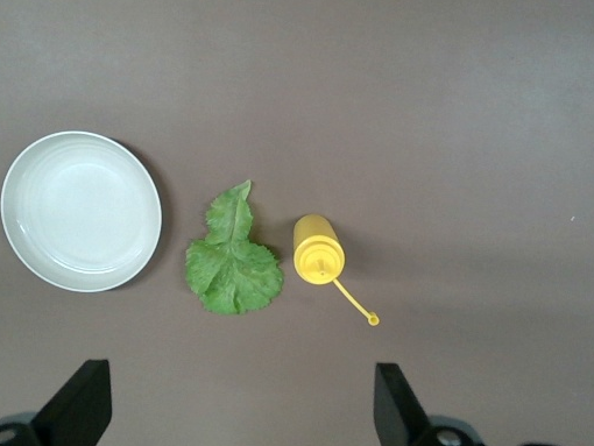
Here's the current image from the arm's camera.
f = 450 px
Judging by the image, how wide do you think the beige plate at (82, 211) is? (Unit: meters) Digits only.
0.200

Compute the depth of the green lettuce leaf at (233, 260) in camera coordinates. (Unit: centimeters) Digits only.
55.6

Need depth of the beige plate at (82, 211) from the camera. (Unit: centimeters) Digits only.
56.4

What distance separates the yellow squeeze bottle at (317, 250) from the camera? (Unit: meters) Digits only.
0.414

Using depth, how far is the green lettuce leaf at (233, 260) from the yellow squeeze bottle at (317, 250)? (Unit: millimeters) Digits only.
170

